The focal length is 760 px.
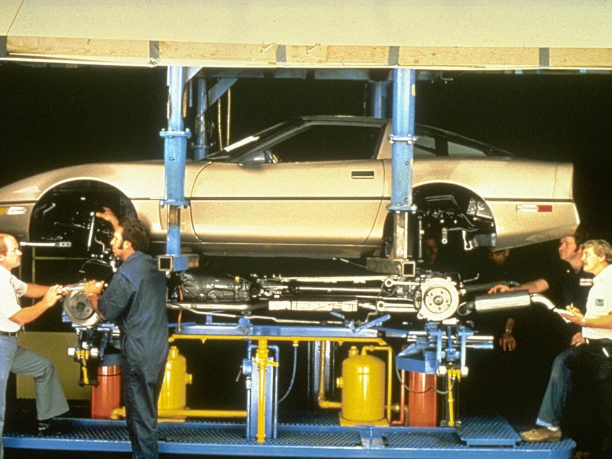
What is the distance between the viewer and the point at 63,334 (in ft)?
22.2

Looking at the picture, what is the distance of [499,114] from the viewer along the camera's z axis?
9.35m

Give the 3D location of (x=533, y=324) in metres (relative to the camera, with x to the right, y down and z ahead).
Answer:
(2.35, 0.98, 7.95)

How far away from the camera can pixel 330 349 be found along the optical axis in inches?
252

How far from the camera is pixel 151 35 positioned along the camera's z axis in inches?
191

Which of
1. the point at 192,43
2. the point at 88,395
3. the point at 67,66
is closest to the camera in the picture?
the point at 192,43

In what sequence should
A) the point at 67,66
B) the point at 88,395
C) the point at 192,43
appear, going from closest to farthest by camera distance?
the point at 192,43 → the point at 88,395 → the point at 67,66

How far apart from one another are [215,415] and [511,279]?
10.5ft

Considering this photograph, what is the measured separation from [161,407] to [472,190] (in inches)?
117

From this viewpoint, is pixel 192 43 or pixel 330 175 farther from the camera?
pixel 330 175

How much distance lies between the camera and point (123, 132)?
9.17 m

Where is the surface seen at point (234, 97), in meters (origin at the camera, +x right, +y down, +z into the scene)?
(-0.85, -1.57, 9.10)

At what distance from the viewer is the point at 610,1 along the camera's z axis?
16.5 feet

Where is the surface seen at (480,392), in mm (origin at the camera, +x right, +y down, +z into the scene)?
(1820, 1695, 7989)

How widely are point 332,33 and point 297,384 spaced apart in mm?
4435

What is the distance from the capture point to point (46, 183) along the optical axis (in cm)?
617

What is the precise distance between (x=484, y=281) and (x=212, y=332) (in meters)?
2.74

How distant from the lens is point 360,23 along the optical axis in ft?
16.2

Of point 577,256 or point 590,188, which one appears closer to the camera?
point 577,256

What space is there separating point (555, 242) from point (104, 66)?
18.5ft

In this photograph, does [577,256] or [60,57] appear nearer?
[60,57]

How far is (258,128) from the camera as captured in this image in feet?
30.3

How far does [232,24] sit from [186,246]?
2.03m
